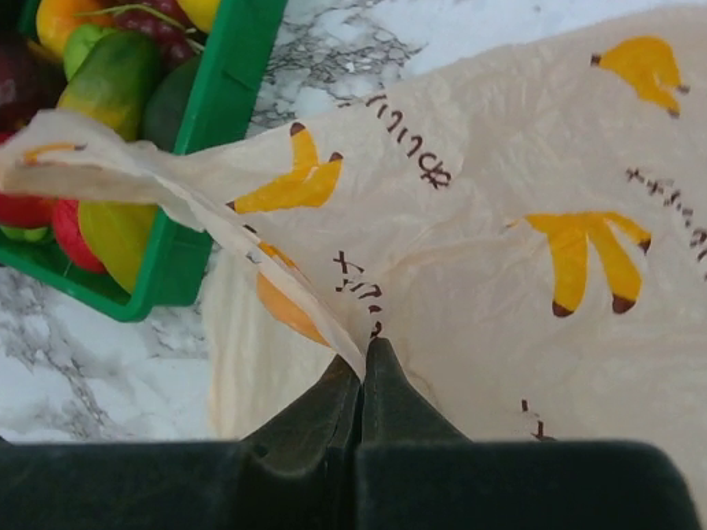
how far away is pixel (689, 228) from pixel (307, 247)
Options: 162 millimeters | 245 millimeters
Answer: 162 millimeters
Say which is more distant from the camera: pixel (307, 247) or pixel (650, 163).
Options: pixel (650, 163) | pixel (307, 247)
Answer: pixel (650, 163)
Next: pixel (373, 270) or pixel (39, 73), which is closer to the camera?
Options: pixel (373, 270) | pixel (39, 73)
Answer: pixel (373, 270)
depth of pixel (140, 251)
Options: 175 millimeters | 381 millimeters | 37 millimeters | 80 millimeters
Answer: 381 millimeters
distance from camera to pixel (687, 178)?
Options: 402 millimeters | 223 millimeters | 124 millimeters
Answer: 223 millimeters
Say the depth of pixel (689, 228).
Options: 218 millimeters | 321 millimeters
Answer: 218 millimeters
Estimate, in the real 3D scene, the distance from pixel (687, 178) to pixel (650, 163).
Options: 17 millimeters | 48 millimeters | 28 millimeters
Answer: 17 millimeters
